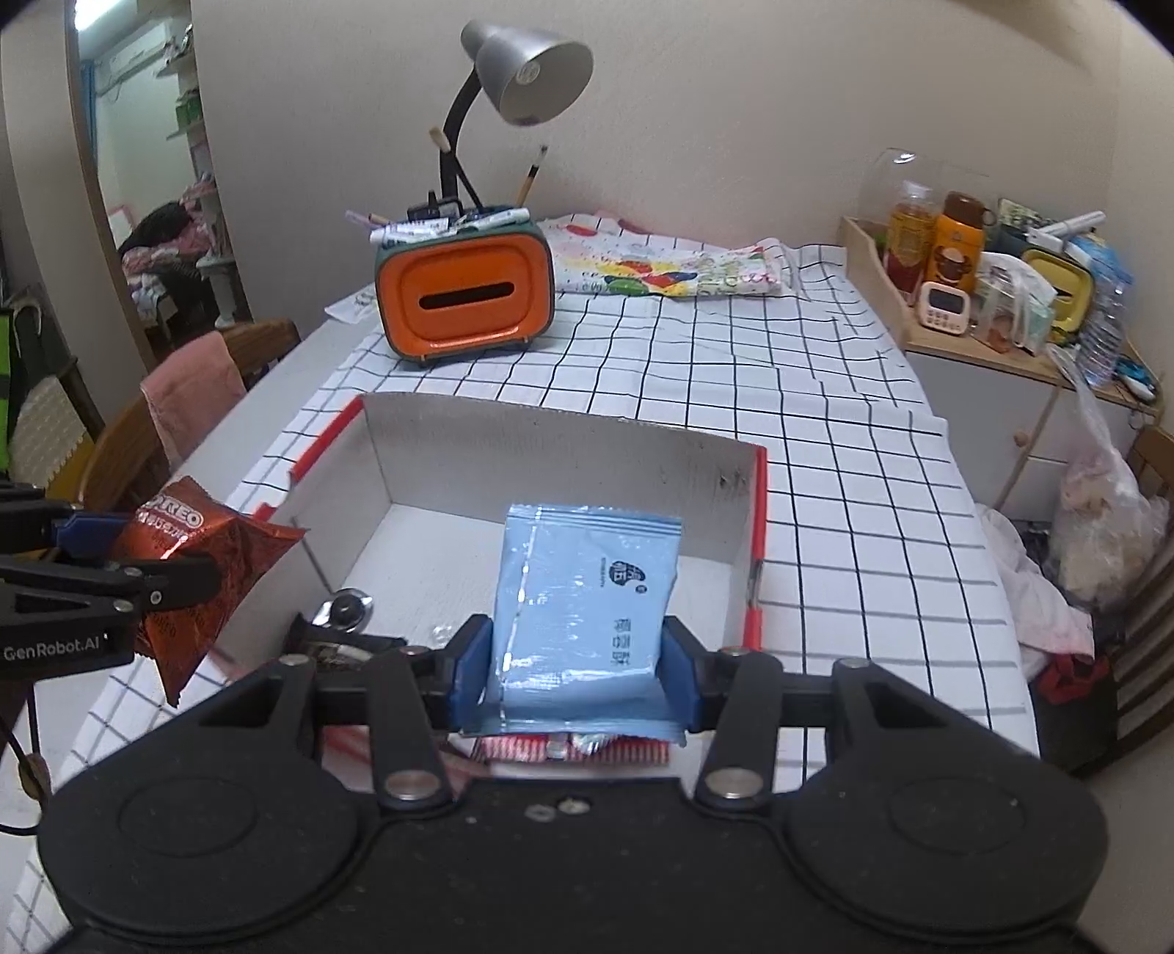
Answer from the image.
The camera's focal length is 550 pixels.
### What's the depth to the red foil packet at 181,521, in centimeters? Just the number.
18.0

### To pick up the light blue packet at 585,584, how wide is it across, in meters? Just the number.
0.043

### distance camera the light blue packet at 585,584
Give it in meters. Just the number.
0.145

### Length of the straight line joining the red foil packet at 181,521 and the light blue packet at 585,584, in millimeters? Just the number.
167

